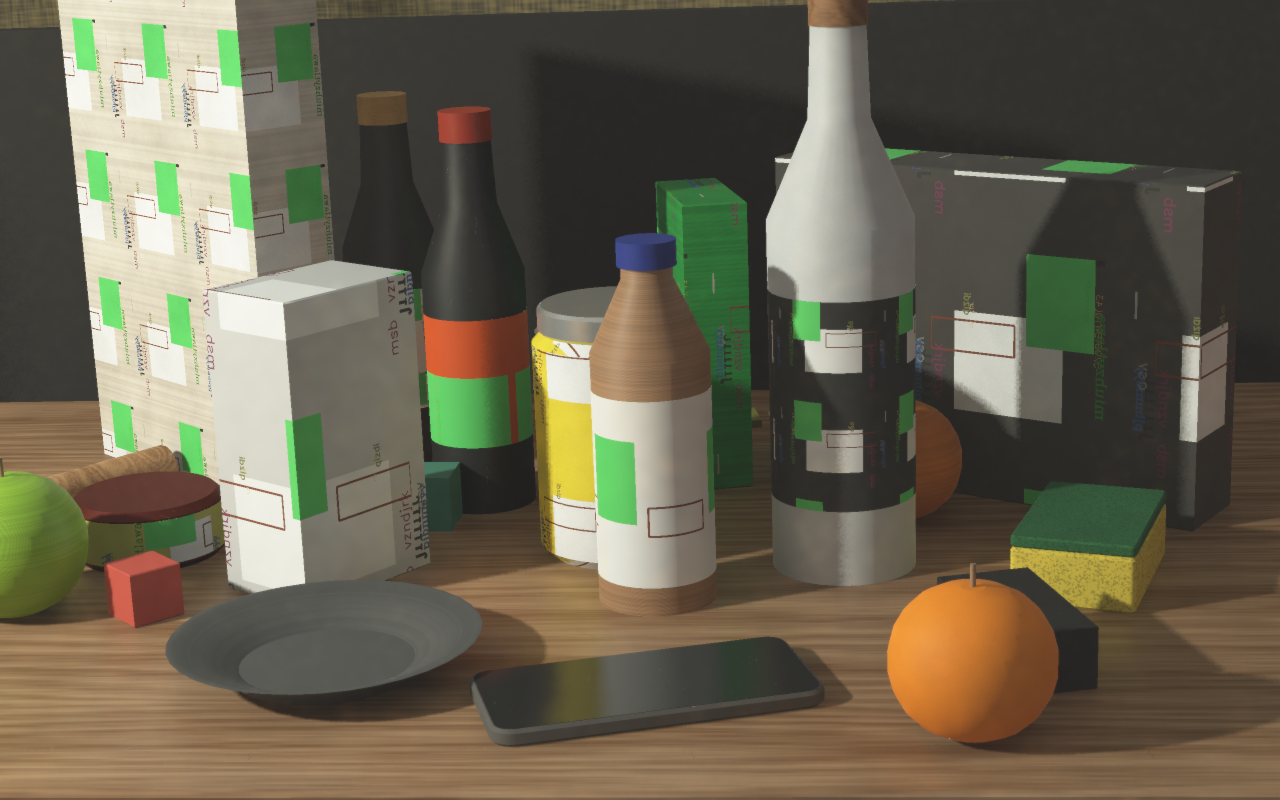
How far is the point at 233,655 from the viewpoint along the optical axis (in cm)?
104.0

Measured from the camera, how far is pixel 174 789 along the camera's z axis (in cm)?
91.1

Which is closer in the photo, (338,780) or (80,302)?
(338,780)

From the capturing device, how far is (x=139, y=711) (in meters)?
0.994

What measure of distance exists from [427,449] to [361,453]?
22.2 centimetres

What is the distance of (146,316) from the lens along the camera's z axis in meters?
1.334

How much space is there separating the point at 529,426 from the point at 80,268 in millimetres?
556

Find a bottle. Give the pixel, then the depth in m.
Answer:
(477, 327), 1.231 m

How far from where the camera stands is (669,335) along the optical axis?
1.059 meters

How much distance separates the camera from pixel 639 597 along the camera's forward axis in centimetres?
108.7

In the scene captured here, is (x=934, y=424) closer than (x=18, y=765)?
No

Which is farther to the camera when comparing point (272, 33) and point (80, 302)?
point (80, 302)

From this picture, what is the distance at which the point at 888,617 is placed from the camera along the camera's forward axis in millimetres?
1076

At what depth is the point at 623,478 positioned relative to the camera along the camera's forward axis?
1.073 metres

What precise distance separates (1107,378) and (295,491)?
17.55 inches

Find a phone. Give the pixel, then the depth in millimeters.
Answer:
[642, 691], 974 millimeters

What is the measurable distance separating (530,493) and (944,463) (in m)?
0.247

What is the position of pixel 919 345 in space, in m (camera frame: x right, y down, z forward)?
(0.162, -0.032, 1.258)

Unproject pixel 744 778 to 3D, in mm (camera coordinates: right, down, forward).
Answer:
(43, 157, 902)
